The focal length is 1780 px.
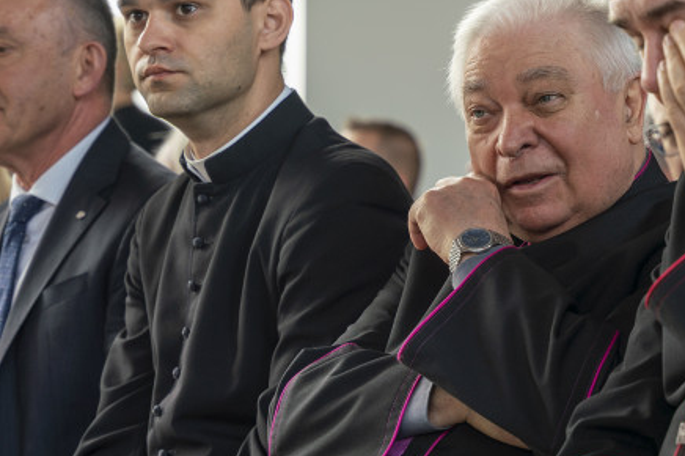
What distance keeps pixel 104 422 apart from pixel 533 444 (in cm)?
114

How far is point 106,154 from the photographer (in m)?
3.82

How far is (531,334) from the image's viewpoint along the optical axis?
8.00 ft

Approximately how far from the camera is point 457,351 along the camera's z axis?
2.47 meters

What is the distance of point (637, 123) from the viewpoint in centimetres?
281

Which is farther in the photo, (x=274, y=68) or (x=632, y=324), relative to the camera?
(x=274, y=68)

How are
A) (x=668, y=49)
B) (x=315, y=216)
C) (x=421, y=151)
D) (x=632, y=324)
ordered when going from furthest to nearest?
1. (x=421, y=151)
2. (x=315, y=216)
3. (x=632, y=324)
4. (x=668, y=49)

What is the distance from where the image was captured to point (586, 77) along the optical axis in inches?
109

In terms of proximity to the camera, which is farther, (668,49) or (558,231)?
(558,231)

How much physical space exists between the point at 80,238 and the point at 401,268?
1017 mm

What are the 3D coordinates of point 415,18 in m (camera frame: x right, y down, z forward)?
(0.38, -1.08, 9.18)

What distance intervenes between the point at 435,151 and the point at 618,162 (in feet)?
21.3

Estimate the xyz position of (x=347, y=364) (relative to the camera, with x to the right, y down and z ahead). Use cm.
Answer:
(1, 21, 269)

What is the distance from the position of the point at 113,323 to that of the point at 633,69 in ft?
4.10

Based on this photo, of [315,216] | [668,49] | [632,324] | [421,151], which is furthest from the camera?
[421,151]

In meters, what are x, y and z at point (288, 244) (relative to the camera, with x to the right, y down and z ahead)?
(-0.09, 0.03, 3.06)

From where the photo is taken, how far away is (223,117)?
3.31 m

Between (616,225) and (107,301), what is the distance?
1.26 m

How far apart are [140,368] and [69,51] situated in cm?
88

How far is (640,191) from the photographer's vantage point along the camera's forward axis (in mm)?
2764

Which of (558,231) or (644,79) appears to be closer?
(644,79)

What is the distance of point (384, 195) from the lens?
312 cm

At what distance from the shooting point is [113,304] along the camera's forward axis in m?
3.56
